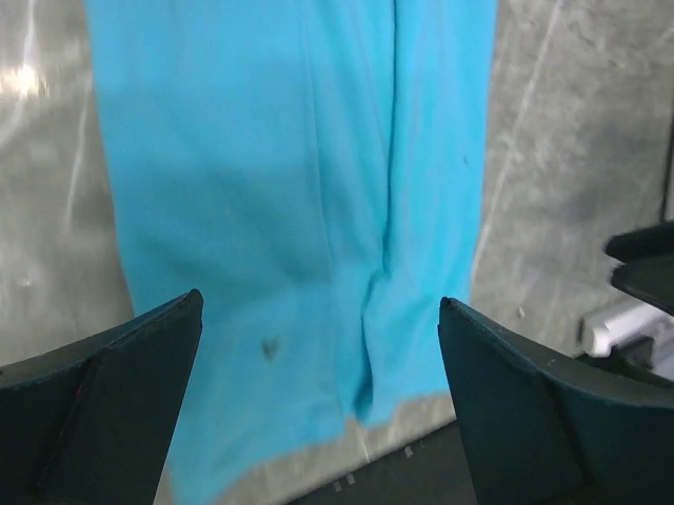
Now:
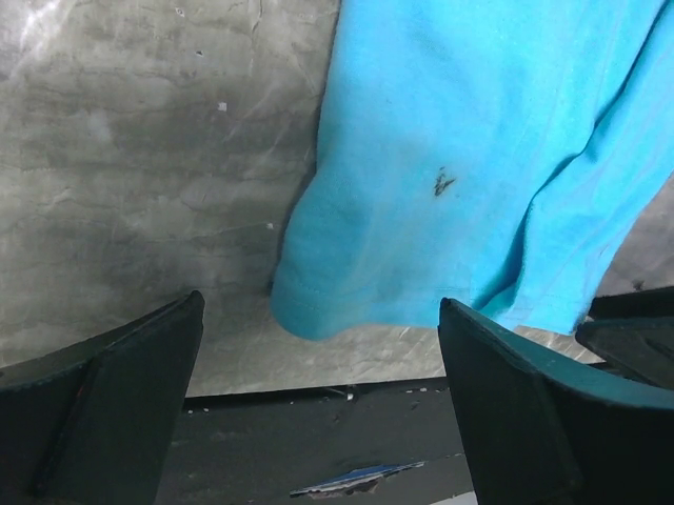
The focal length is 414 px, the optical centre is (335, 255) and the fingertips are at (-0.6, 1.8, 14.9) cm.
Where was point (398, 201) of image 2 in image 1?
[239, 378]
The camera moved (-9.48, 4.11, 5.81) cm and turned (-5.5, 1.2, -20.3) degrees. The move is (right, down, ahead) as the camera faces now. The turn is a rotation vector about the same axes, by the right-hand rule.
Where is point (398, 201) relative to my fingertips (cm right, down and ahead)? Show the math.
In image 1: (239, 378)
Lens distortion: small
Without the rotation = (239, 378) rotated by (5.5, -1.2, 20.3) degrees = (203, 296)
Shift in x = 203 - 398 = -195 px
Pixels from centre = 203 - 335 = -132 px
Depth = (focal length * move right - pixels from centre * move ahead) / shift = (414 * (-9.48) - (-132) * 5.81) / (-195) = (-3924.72 - (-766.92)) / (-195) = -3157.8 / (-195) = 16.2 cm
Right of the camera = (x - centre x) * depth / focal length = (398 - 335) * 16.2 / 414 = 2.5 cm
Down from the camera = (y - centre y) * depth / focal length = (201 - 255) * 16.2 / 414 = -2.1 cm
From the fingertips = (right, down, depth) - fingertips = (2.5, -2.1, 16.2) - (-0.6, 1.8, 14.9) = (3.1, -3.9, 1.3) cm
Is that point where the fingertips would close? no
